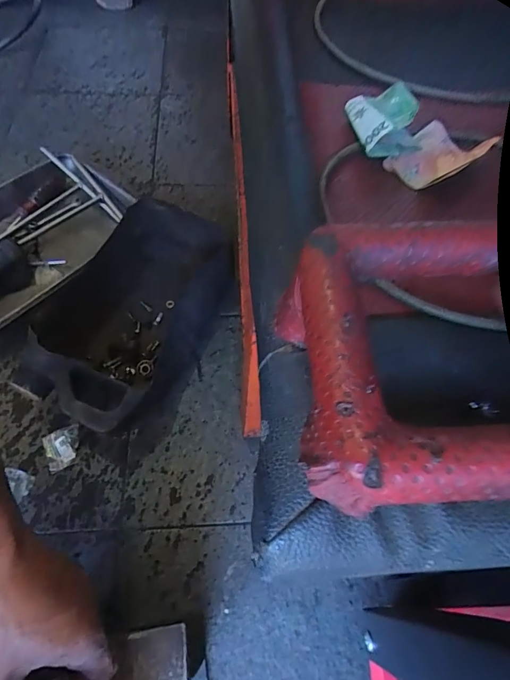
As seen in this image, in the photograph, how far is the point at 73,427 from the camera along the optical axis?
530 millimetres

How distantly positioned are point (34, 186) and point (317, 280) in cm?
72.6

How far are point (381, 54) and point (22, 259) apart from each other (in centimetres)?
57.4

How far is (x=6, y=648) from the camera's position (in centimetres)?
23.7

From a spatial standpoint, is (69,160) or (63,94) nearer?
(69,160)

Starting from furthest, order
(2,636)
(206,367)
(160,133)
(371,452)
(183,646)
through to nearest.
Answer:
(160,133) → (206,367) → (183,646) → (2,636) → (371,452)

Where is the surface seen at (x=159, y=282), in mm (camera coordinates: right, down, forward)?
(-147, -88, 633)

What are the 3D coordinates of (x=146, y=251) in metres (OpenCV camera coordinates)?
(-0.169, -0.138, 0.642)

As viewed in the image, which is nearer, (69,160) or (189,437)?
(189,437)

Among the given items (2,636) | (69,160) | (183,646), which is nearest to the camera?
(2,636)

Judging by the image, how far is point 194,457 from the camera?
1.736 feet

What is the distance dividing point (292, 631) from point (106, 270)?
539 millimetres

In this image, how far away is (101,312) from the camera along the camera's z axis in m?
0.63

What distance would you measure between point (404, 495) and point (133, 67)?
1114mm

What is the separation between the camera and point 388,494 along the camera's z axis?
0.12 meters

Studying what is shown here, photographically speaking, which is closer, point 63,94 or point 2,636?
point 2,636

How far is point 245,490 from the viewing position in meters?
0.51

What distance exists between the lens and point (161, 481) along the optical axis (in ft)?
1.68

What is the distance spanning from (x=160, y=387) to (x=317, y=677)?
0.36m

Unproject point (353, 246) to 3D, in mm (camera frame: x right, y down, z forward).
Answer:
(37, -35, 153)

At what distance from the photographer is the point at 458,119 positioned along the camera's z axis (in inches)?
13.11

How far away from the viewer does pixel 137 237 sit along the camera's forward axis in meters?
0.64

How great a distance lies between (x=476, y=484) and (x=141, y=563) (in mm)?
454
